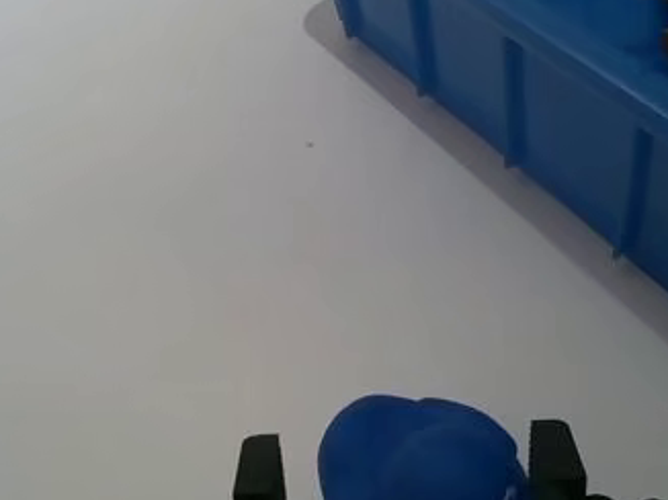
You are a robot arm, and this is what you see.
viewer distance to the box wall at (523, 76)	0.21 m
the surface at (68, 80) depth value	0.32 m
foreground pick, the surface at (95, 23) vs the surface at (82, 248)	the surface at (82, 248)
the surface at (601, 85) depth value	0.17 m
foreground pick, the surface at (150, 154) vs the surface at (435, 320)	the surface at (435, 320)
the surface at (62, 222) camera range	0.27 m
